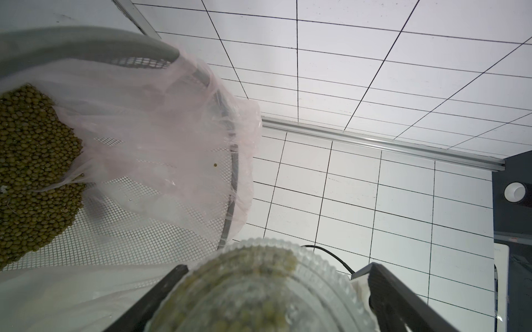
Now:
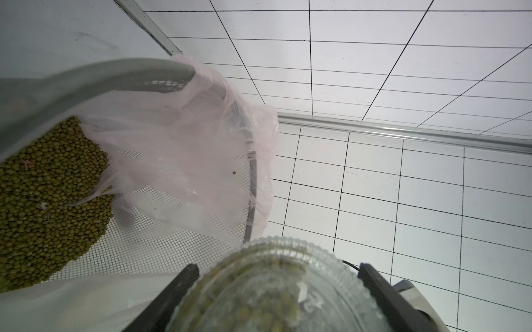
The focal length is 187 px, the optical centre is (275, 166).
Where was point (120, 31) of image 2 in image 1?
[107, 19]
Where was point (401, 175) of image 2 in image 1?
[379, 184]
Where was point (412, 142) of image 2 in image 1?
[390, 153]
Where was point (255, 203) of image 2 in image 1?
[236, 197]
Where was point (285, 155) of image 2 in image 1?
[270, 159]
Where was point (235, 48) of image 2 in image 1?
[225, 49]
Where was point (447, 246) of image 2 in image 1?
[419, 252]
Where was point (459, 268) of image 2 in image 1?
[428, 273]
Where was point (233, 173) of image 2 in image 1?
[215, 165]
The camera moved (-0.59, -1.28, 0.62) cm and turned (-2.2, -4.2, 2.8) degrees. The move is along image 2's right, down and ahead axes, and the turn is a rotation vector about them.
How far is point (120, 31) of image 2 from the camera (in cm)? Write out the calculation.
Same point in image 1: (107, 19)
Lens distortion: small, but non-square pixels can throw off triangulation
Depth: about 30.7 cm
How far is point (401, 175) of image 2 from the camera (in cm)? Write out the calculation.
Same point in image 1: (379, 184)
Lens distortion: small
With the camera's turn undone = (379, 184) rotated by (2.2, 4.2, -2.8) degrees = (398, 172)
Shift in x = 398 - 401 = -3 px, too small to triangulate
Depth: about 57.6 cm
